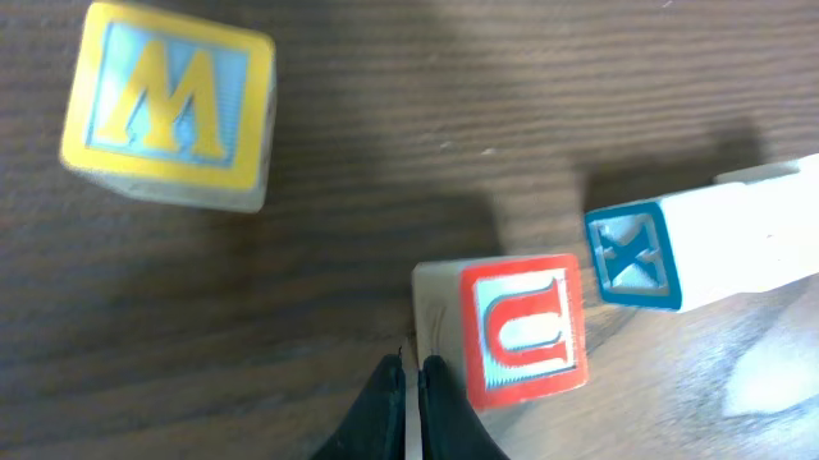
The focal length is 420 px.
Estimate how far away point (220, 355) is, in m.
0.097
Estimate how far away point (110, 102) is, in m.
0.068
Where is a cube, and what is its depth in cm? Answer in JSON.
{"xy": [499, 306], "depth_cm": 8.6}
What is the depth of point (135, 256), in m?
0.093
